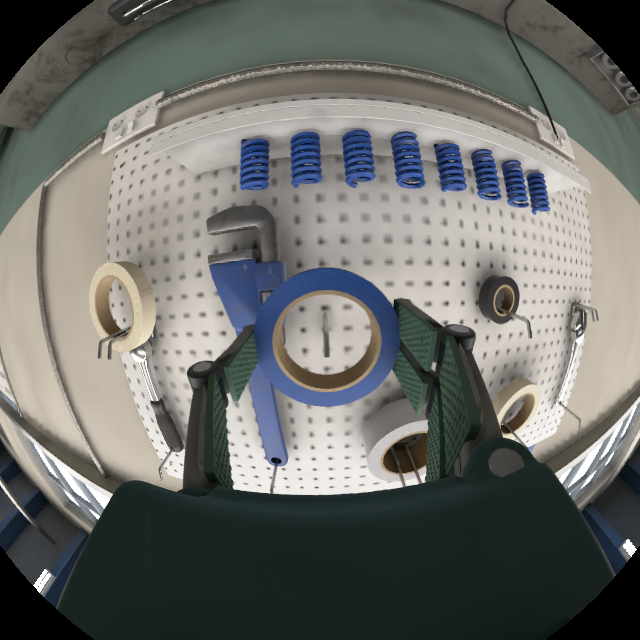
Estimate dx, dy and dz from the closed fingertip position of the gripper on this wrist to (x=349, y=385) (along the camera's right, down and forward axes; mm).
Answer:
(18, 33, 9)

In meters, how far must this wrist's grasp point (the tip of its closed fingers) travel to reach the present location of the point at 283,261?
0.109

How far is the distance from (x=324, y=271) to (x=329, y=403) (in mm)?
107

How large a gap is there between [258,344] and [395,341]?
0.104 m

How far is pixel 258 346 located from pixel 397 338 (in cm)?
10.6

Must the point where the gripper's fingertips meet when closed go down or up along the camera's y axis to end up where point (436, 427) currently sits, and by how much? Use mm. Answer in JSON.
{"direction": "down", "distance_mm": 32}

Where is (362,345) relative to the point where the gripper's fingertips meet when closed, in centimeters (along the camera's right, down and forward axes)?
(4.5, 1.1, 10.2)

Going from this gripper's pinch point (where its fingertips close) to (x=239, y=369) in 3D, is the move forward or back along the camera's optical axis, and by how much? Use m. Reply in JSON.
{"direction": "back", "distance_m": 0.035}

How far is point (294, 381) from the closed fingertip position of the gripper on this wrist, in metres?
0.040

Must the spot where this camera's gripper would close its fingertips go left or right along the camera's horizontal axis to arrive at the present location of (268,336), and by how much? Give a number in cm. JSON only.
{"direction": "left", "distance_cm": 4.4}

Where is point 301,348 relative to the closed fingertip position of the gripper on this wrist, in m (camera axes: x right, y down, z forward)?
(-0.027, 0.014, 0.104)

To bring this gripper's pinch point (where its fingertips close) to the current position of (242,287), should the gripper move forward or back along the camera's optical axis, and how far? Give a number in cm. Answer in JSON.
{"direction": "forward", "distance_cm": 4.6}

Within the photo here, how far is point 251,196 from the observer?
0.793 feet

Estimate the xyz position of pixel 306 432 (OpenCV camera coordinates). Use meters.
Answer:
(-0.019, 0.158, 0.305)

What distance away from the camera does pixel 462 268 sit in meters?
0.256

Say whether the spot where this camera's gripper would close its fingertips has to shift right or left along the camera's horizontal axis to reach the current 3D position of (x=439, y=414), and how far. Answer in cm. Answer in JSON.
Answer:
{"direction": "right", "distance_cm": 5.4}

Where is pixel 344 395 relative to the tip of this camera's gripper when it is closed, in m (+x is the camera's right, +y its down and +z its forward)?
(0.015, 0.042, 0.011)

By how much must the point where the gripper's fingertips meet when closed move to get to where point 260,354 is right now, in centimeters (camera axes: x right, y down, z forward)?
(-5.1, 0.7, 0.2)

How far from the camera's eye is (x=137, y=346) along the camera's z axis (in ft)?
0.751

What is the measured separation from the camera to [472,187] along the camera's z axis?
232 millimetres
